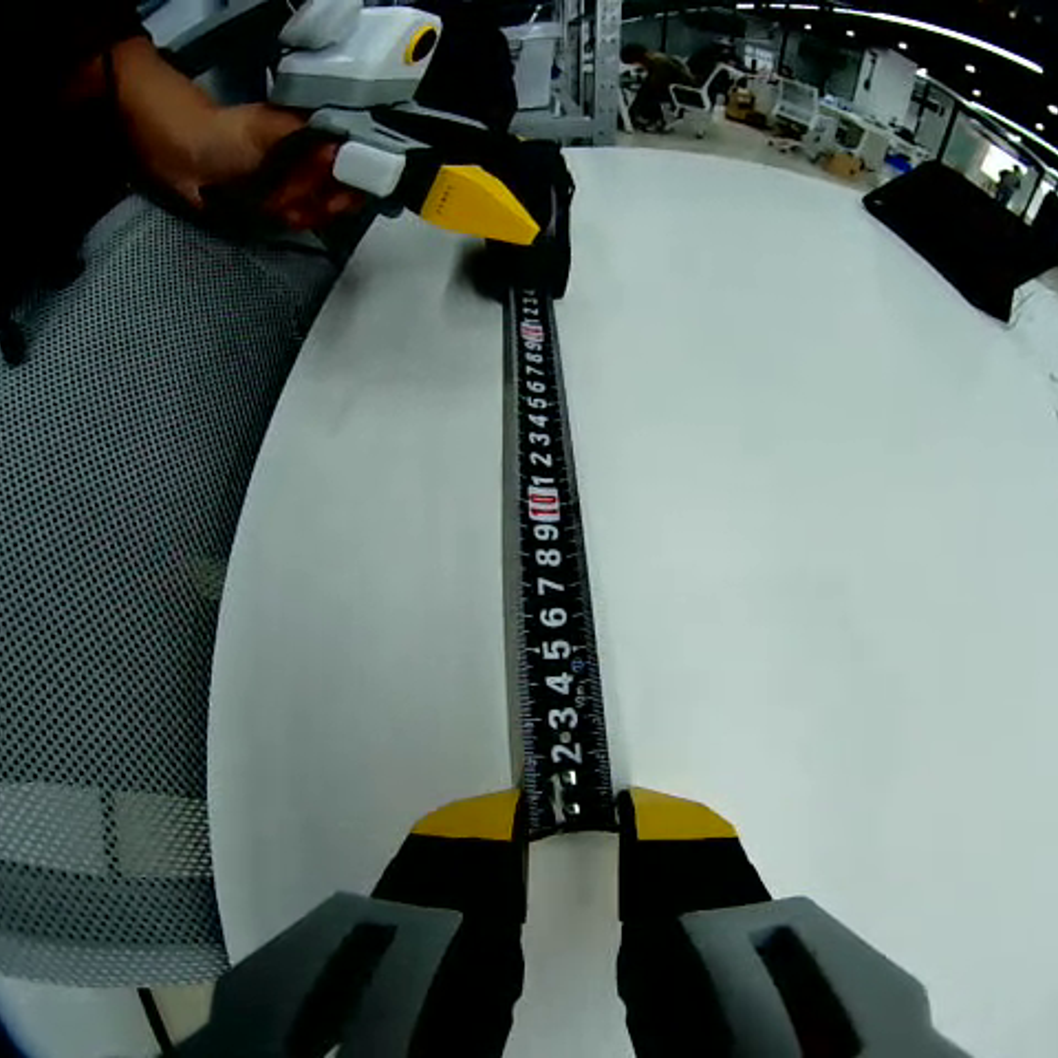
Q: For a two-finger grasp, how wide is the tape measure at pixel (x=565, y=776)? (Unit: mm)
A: roughly 22 millimeters
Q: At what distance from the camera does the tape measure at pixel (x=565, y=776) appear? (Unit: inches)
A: roughly 4.2 inches
